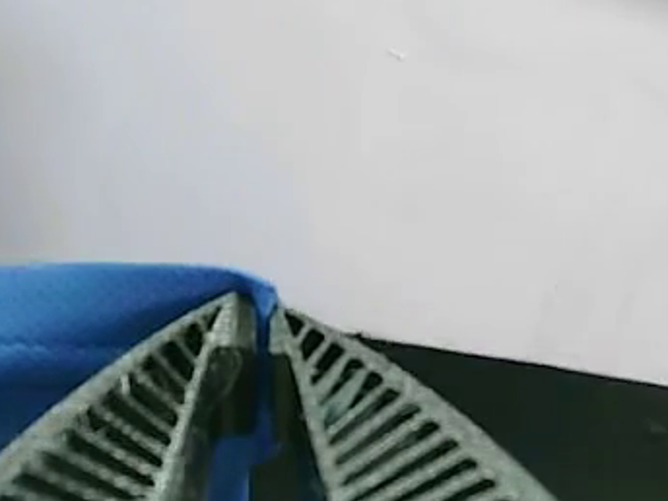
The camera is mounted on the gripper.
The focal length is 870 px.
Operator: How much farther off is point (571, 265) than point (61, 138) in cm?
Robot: approximately 6.2cm
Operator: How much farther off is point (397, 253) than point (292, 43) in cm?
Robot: approximately 8.5cm
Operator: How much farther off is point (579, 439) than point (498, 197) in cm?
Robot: approximately 5.6cm
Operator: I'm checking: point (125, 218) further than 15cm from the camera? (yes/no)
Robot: yes
